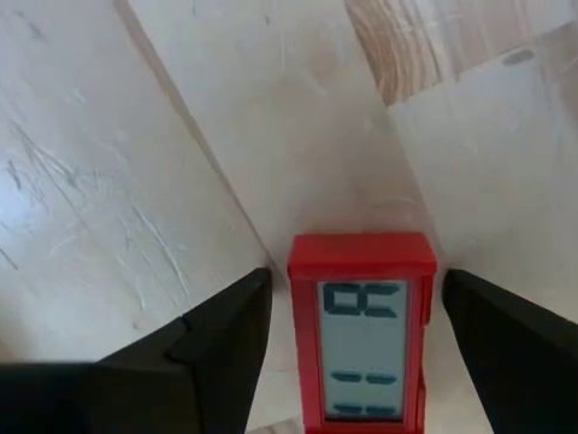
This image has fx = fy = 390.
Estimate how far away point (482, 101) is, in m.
0.08
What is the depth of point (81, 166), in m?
0.10
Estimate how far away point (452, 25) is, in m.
0.08
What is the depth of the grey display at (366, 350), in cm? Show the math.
Real span ≈ 2.0 cm
Edge pixels: (322, 350), (405, 350)
Span in the image = 405 − 322 = 83 px
Distance = focal length × real span / span in the image = 390 × 2.0 / 83 = 9.4 cm
